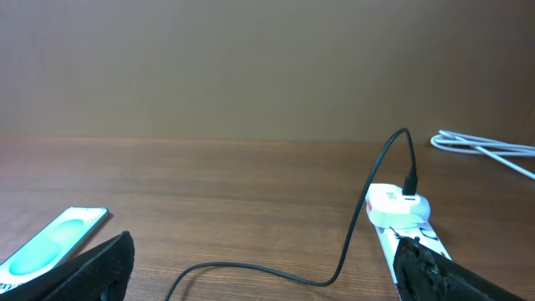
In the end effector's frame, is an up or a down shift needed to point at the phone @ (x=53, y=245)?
down
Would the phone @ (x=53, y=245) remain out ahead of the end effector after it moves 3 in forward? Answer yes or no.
yes
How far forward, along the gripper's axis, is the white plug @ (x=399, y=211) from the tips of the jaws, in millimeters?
approximately 193 mm
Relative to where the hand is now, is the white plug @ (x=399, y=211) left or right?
right
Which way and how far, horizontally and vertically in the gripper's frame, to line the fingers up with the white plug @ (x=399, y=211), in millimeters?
161 mm to the right, 131 mm down
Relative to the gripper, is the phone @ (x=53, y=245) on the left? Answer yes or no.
yes
